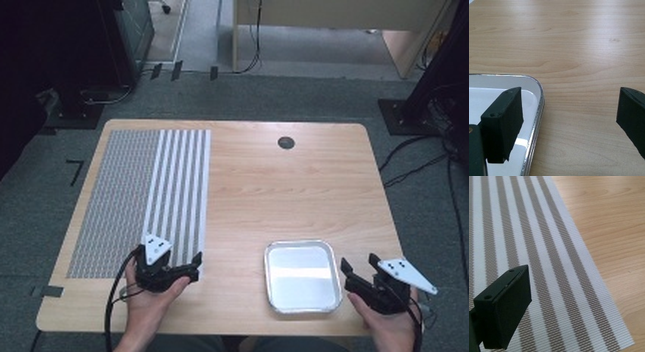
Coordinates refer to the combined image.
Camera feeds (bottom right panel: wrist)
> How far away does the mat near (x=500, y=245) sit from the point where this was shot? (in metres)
0.200 m.
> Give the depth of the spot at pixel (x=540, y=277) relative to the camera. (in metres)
0.174 m.
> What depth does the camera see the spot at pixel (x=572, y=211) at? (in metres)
0.240 m.
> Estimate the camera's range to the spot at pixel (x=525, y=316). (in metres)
0.150 m.
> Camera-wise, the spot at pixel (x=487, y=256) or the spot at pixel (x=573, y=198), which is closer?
The spot at pixel (x=487, y=256).
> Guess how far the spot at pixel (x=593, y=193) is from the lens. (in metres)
0.271 m.
